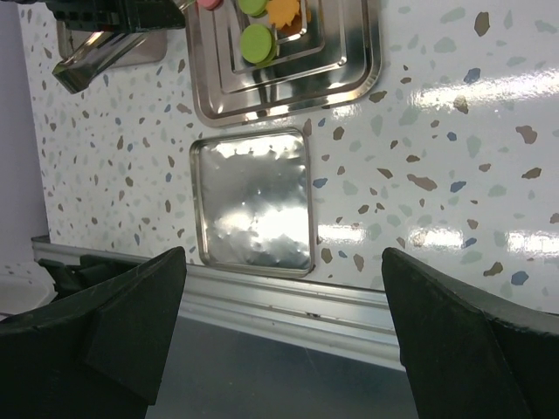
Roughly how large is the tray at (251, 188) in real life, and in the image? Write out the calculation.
Actual size ≈ 18.8 cm
Edge pixels: (247, 135), (259, 274)
Apparent size = √((259 - 247)² + (274 - 135)²) = 140 px
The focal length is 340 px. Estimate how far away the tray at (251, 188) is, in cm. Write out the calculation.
Distance from the camera = focal length × actual size / apparent size = 340 × 18.8 / 140 = 45.7 cm
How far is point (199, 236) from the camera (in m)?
0.514
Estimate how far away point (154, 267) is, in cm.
11.5
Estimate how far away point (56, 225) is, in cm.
71.9
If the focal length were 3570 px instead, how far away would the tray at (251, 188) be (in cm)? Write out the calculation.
Distance from the camera = focal length × actual size / apparent size = 3570 × 18.8 / 140 = 479.4 cm
